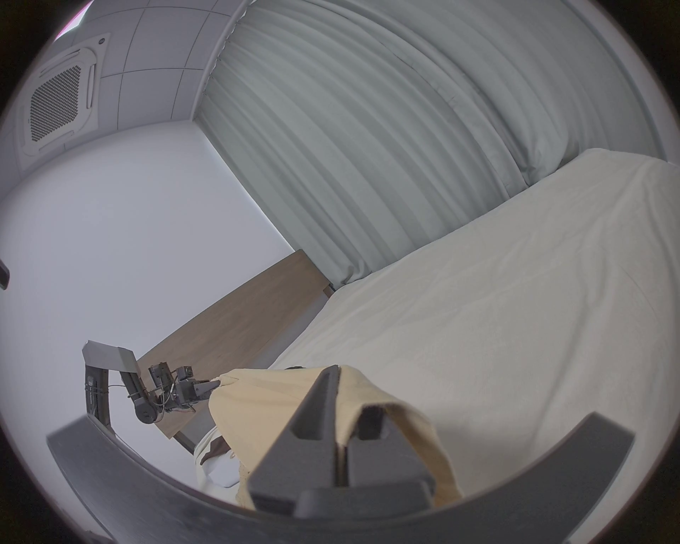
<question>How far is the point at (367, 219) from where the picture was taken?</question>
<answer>about 1.167 m</answer>
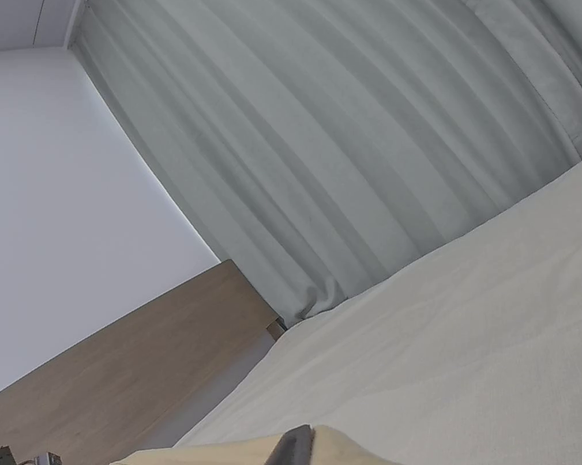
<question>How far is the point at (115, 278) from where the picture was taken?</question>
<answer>about 1.185 m</answer>
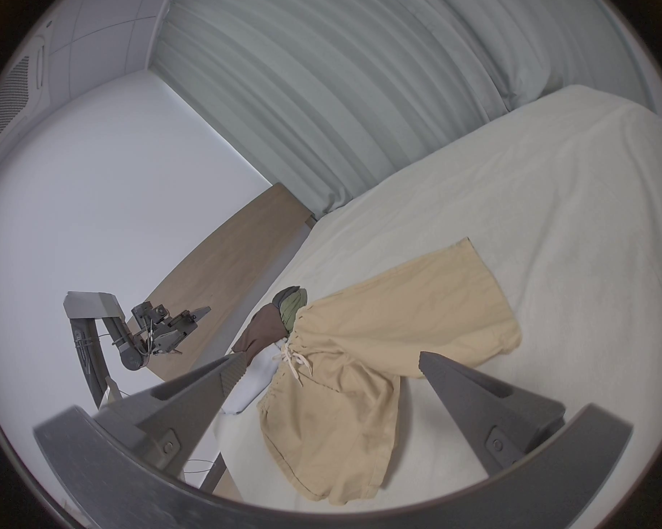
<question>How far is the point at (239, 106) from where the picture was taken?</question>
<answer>about 1.015 m</answer>
